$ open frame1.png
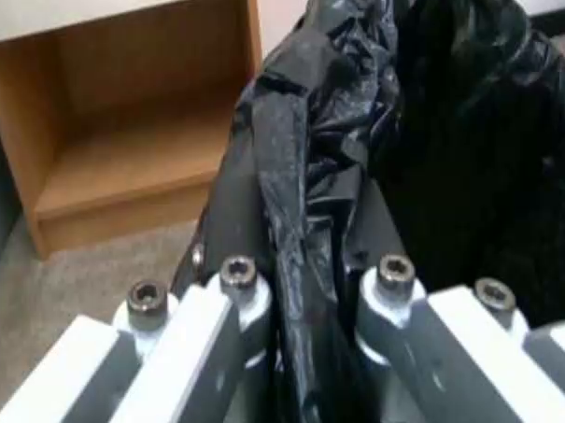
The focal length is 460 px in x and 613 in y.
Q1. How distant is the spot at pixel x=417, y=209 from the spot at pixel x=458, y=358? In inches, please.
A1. Approximately 6 inches

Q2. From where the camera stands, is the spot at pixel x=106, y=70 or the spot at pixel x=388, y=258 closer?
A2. The spot at pixel x=388, y=258

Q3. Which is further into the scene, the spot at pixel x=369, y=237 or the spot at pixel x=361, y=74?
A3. The spot at pixel x=361, y=74

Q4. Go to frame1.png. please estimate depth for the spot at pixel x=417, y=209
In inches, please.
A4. Approximately 9 inches

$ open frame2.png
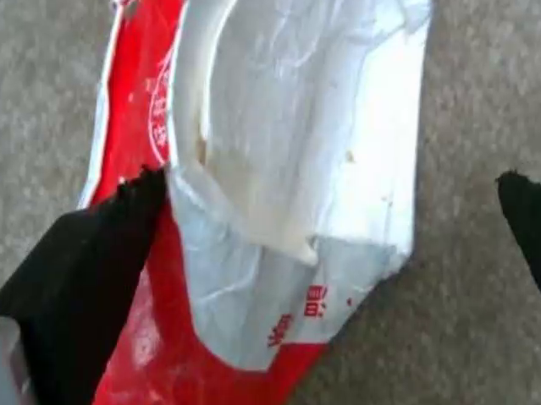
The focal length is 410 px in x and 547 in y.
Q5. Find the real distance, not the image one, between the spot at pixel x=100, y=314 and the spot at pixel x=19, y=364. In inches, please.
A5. Approximately 1 inch

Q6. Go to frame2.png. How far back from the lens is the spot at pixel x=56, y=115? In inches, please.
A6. Approximately 5 inches

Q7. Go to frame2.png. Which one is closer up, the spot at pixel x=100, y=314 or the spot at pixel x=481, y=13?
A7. The spot at pixel x=100, y=314

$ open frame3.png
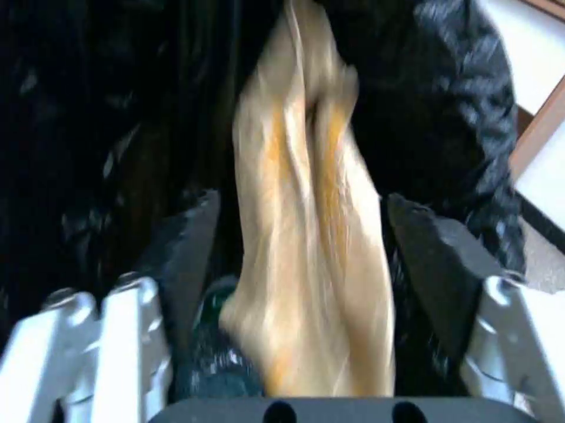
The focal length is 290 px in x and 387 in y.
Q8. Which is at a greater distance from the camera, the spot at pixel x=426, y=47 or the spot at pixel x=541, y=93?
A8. The spot at pixel x=541, y=93

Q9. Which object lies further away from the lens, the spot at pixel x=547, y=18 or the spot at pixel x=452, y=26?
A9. The spot at pixel x=547, y=18

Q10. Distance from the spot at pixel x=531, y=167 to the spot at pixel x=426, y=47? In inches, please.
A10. Approximately 45 inches

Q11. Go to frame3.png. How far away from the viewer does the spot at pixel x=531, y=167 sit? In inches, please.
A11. Approximately 39 inches

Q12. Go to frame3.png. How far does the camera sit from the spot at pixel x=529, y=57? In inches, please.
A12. Approximately 28 inches

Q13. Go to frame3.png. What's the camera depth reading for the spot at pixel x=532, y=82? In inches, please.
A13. Approximately 28 inches

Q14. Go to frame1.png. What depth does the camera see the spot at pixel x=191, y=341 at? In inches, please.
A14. Approximately 3 inches

